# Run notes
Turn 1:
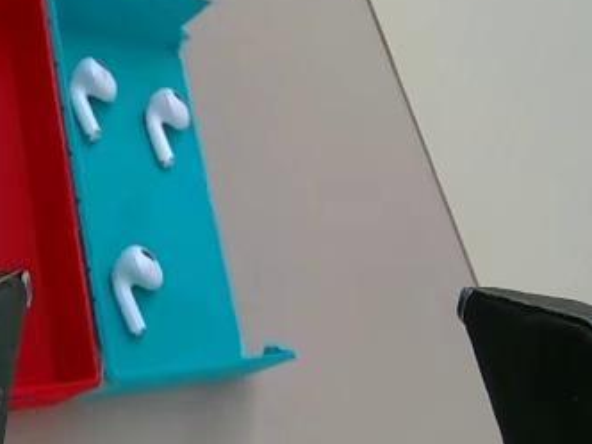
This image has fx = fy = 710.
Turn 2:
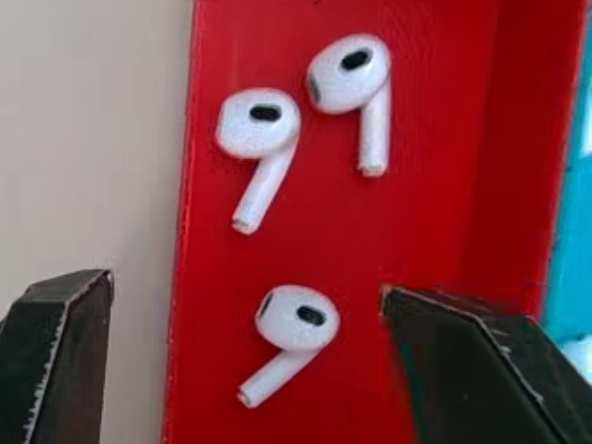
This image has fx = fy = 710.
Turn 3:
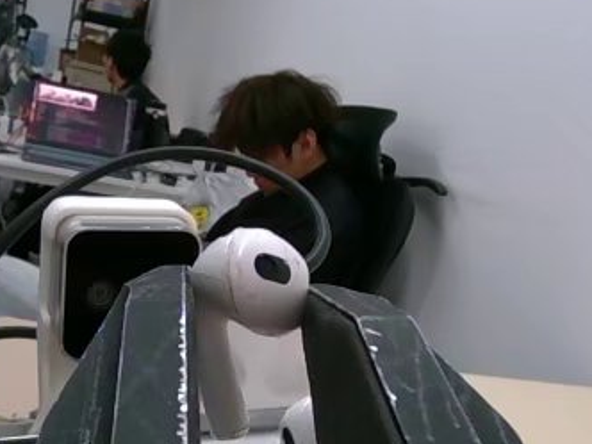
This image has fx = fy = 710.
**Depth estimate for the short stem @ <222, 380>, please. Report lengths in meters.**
0.110 meters from the camera.

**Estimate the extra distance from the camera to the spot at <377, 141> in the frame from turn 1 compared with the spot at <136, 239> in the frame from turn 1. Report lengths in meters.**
Depth difference is 0.131 meters.

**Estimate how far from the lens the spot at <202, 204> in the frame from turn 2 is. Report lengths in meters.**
The camera is 0.166 meters from the spot at <202, 204> in the frame from turn 2.

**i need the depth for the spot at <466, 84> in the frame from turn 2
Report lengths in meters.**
About 0.180 meters.

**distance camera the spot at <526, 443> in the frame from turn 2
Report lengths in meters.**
It's roughly 0.070 meters from the lens.

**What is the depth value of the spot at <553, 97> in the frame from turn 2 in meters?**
About 0.159 meters from the camera.

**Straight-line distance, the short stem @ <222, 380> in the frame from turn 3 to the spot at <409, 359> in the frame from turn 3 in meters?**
0.044 meters

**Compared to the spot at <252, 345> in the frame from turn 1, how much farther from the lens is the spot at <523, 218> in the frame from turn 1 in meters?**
0.173 meters.

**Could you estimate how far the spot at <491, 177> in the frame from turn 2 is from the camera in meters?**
Maybe 0.178 meters.

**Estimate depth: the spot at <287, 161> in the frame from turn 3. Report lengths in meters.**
Depth: 1.418 meters.

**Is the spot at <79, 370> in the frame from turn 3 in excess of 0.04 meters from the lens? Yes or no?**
Yes.

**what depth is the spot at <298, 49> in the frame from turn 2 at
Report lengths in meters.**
Around 0.170 meters.

